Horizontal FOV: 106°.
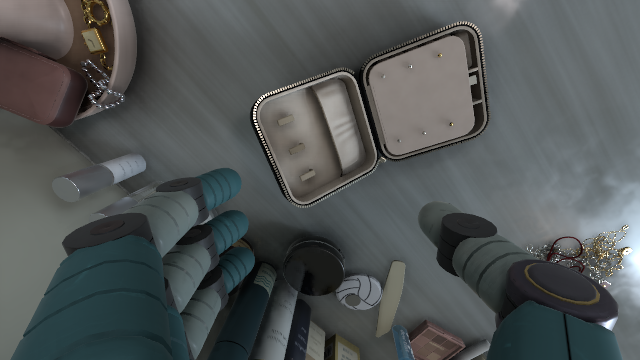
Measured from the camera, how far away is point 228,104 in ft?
0.850

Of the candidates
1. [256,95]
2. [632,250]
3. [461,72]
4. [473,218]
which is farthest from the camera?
[632,250]

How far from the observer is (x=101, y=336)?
0.055 m

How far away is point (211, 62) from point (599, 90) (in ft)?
1.225

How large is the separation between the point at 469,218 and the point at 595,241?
0.836 feet

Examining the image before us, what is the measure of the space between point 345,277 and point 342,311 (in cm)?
6.9

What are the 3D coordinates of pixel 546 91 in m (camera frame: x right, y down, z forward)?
(0.216, -0.084, 0.231)

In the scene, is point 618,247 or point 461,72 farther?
point 618,247

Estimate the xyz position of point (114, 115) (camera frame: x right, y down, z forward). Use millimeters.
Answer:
(-232, -73, 274)

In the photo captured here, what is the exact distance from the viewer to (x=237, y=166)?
0.934ft

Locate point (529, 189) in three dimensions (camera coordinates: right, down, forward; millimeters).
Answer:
(231, 10, 267)

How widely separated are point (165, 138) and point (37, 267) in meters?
0.156

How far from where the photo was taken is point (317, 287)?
30.7 centimetres

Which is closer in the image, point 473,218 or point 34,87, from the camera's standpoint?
point 473,218

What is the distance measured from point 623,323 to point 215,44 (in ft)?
1.998

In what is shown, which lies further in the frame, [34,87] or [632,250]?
[632,250]

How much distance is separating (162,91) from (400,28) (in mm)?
249

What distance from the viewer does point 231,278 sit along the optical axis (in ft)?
0.619

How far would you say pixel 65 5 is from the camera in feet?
0.711

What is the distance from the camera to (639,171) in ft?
0.823

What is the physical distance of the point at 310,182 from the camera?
0.231m

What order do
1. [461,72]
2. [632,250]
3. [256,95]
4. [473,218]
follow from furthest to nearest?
[632,250], [256,95], [461,72], [473,218]

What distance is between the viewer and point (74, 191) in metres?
0.216
